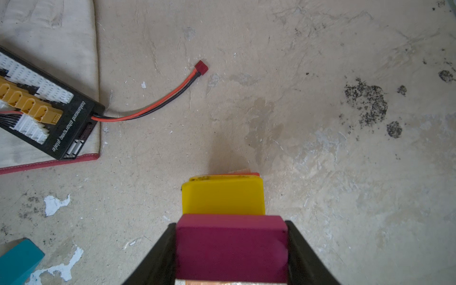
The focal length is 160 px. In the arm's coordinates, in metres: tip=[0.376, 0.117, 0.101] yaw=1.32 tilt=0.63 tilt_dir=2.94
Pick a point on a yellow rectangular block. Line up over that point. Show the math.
Yellow rectangular block: pixel (223, 196)
Where the gripper would land: (225, 233)
Error right in the image ≈ -0.002 m
Error up in the image ≈ 0.017 m
Image right, in the arm's axes = (cos(yaw), sin(yaw)) = (cos(1.32), sin(1.32)) = (0.248, 0.969)
Image up, in the arm's axes = (-sin(yaw), cos(yaw)) = (-0.969, 0.248)
Move = error right × image right + error up × image up = -0.002 × (0.248, 0.969) + 0.017 × (-0.969, 0.248) = (-0.017, 0.002) m
Goal = tip + move = (0.376, 0.117) + (-0.017, 0.002) = (0.359, 0.119) m
Length of the move = √((-0.017)² + 0.002²) = 0.017 m
Lined up already (within 0.02 m)? 0.017 < 0.02, so yes
